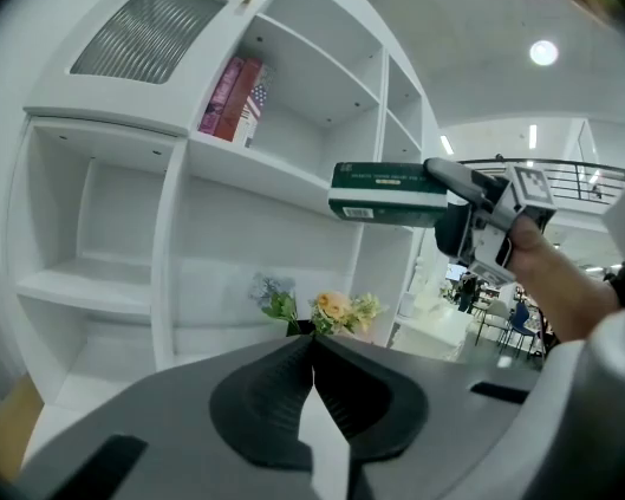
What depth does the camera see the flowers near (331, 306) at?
0.375 m.
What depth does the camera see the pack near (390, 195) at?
0.217 m.
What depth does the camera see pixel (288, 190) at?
0.426 m.
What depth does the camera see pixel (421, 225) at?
0.241 m.
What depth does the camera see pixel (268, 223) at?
0.550 m.
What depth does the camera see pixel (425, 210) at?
0.199 m.
